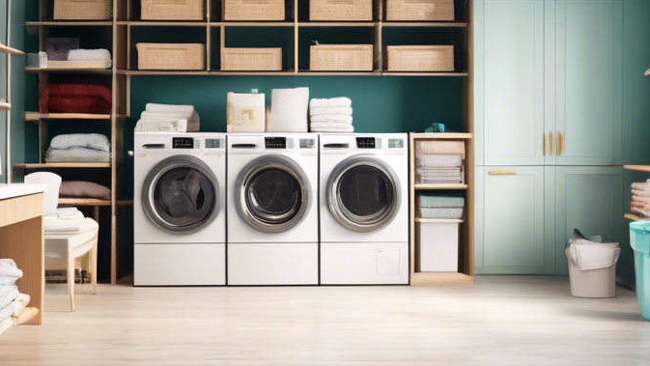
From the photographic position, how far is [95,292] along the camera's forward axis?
4.74m

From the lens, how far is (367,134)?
4789 millimetres

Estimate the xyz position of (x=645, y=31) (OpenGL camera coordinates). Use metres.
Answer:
(2.37, 1.12, -4.98)

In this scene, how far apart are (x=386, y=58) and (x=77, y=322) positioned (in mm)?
2792

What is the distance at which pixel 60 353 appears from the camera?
10.8ft

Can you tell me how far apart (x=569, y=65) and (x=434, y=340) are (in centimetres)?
261

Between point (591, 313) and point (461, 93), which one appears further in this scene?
point (461, 93)

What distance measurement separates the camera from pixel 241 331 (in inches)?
144

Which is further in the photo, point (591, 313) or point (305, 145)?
point (305, 145)

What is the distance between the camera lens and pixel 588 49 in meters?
5.01

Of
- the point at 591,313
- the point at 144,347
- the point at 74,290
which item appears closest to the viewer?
the point at 144,347

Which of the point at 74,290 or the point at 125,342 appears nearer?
the point at 125,342

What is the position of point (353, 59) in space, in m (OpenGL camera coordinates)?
(0.21, 0.90, -5.04)

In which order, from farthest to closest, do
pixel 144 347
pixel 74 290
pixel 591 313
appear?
pixel 74 290 > pixel 591 313 > pixel 144 347

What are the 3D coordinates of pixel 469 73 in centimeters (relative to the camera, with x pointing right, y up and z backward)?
(106, 80, -501)

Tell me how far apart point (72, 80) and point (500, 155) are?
329 cm

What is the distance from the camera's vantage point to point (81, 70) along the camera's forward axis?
16.5ft

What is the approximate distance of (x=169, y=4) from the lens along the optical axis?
505cm

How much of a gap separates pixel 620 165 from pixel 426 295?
5.92 ft

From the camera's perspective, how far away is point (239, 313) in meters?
4.06

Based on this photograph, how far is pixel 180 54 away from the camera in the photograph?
5070 mm

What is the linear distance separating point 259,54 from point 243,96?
355 mm

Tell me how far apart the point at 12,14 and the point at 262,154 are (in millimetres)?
1987
